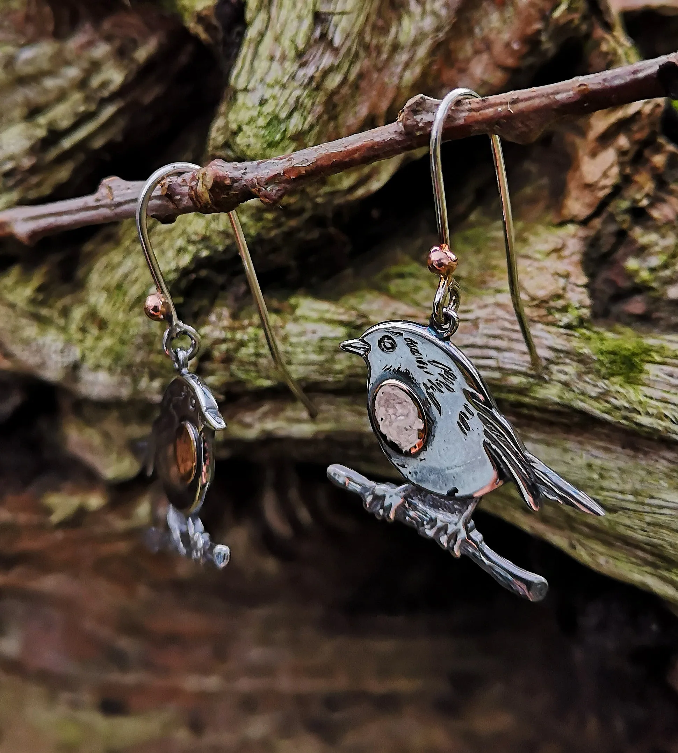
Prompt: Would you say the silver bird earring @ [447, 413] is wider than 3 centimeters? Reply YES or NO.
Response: NO

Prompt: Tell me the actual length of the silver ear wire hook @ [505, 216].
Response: Best guess, 2.1 centimeters.

